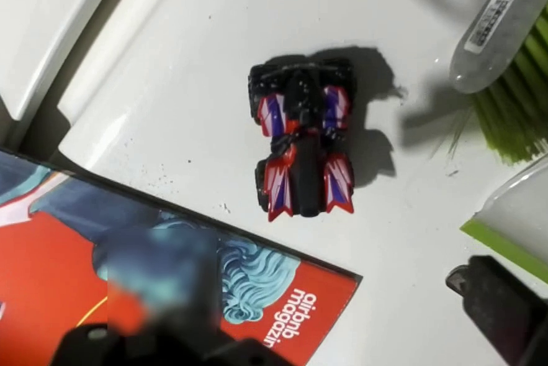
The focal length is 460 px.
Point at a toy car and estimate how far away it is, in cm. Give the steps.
Pixel: (303, 91)
Edge pixels: (300, 62), (312, 216)
Apparent size = √((312 − 300)² + (216 − 62)²) = 154 px
Actual size ≈ 8.0 cm
Depth = focal length × actual size / apparent size = 460 × 8.0 / 154 = 23.9 cm
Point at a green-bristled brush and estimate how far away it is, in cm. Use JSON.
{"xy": [546, 36], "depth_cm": 23.4}
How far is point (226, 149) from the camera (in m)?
0.27
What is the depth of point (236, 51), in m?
0.25
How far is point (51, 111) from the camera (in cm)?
29.7
